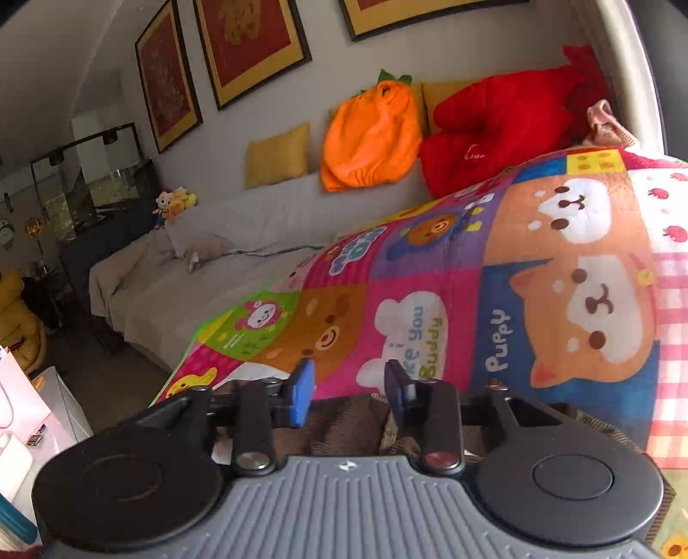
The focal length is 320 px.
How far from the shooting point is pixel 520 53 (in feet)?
2.224

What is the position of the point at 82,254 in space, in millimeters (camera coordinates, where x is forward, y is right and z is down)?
(1529, -1703, -237)

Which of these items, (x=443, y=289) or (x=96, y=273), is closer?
(x=443, y=289)

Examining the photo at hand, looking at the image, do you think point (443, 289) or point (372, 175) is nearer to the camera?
point (443, 289)

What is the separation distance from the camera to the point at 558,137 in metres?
0.491

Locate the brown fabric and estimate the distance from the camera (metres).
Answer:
(344, 426), 0.311 metres

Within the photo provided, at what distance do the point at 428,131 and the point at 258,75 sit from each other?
866mm

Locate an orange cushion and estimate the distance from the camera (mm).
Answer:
(370,138), 916 mm

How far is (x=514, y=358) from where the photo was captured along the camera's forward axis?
272 mm

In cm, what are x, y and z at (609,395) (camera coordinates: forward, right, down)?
(18.7, 21.3, 8.5)

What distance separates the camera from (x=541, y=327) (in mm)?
259

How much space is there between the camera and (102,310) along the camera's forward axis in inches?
59.80

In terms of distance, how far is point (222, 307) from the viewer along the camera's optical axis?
2.984 feet

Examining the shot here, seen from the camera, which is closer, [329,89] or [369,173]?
[369,173]

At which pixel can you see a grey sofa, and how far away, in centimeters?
[215, 258], 141.4 centimeters

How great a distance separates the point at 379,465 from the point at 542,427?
41 mm

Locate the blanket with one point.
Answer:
[473,301]

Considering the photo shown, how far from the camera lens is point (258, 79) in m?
1.181

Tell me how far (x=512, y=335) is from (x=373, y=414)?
16.5cm

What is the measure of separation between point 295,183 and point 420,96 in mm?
559

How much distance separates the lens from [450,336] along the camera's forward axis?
1.127ft

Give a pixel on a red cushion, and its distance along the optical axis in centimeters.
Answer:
(508, 129), 55.3 centimeters
